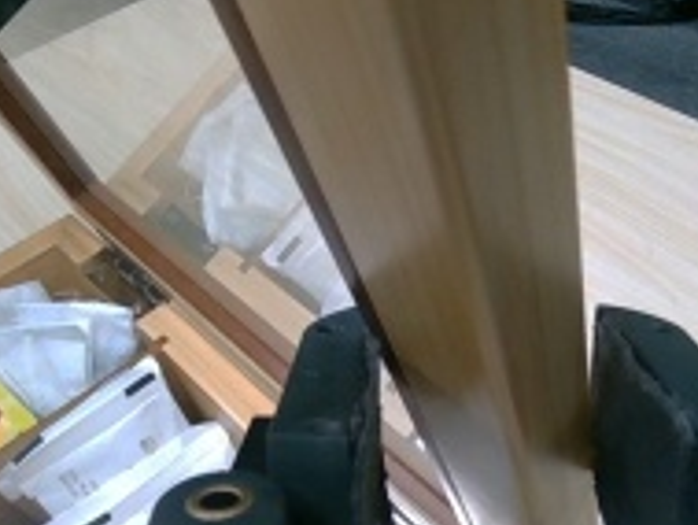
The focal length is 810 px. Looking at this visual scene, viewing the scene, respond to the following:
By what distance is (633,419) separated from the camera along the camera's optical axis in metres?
0.083

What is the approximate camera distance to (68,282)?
0.957 feet

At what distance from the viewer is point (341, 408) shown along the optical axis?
3.02 inches

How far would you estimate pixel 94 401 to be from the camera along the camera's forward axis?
0.240m

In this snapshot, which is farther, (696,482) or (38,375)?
(38,375)

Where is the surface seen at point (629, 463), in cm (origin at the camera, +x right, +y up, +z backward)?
(3.0, -2.2, -8.3)

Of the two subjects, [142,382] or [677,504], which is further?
[142,382]

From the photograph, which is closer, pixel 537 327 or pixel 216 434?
pixel 537 327

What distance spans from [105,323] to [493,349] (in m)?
0.209

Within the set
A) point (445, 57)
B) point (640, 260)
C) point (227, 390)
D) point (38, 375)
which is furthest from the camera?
point (640, 260)

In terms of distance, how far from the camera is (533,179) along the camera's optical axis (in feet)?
0.215

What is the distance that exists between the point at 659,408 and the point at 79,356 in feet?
0.718

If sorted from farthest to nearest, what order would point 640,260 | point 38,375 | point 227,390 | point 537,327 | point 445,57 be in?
1. point 640,260
2. point 38,375
3. point 227,390
4. point 537,327
5. point 445,57

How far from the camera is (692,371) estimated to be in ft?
0.260

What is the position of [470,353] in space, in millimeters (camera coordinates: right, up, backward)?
(12, -9, -80)

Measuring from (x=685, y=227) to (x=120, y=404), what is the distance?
0.260m

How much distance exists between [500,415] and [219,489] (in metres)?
0.032

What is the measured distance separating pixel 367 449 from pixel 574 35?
5.666 ft

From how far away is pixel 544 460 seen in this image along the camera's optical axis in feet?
0.306

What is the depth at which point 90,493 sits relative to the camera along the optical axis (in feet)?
0.781

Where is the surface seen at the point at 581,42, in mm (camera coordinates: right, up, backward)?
(480, 450, -1644)

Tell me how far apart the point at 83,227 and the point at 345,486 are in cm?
24.4

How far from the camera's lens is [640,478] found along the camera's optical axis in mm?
80
